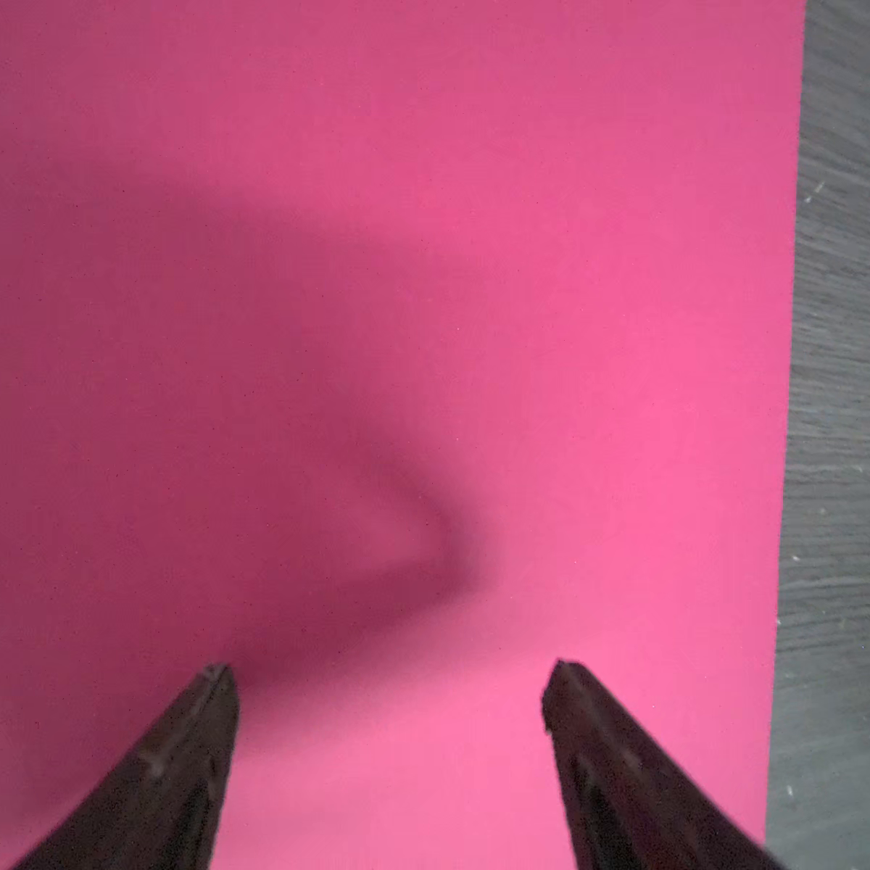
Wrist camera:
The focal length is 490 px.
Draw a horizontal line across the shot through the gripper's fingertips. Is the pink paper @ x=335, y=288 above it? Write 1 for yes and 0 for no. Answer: 1.
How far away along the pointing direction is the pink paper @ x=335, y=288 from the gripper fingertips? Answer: 3.5 centimeters.
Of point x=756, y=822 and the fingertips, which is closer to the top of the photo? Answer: The fingertips.
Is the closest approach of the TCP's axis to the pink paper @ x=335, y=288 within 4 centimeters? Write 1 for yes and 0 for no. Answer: 0
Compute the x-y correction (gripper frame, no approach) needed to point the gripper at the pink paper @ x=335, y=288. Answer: Left 0.9 centimeters, up 6.6 centimeters.
